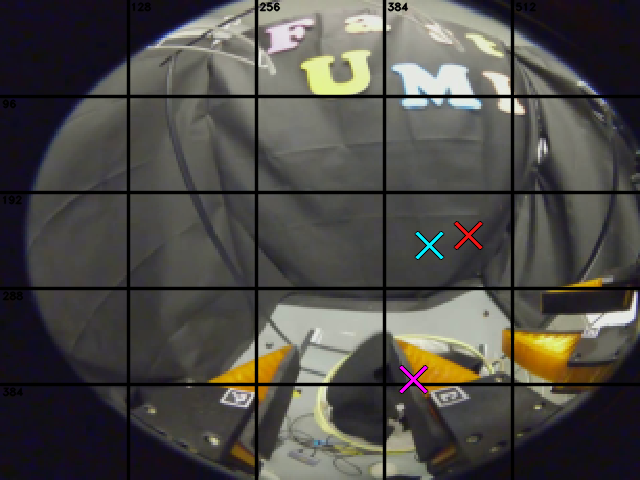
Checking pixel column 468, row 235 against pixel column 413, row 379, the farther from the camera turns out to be pixel column 468, row 235.
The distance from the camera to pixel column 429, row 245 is 26.5 inches.
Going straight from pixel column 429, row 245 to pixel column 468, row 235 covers 5.9 inches.
